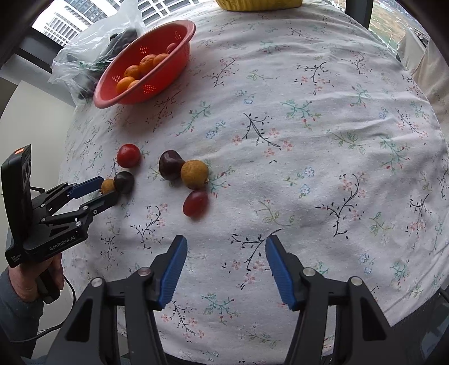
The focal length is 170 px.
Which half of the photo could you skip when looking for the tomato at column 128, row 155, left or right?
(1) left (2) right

2

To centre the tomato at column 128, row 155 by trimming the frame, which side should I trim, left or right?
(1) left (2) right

2

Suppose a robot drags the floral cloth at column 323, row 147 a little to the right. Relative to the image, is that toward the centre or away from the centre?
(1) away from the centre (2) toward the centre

1

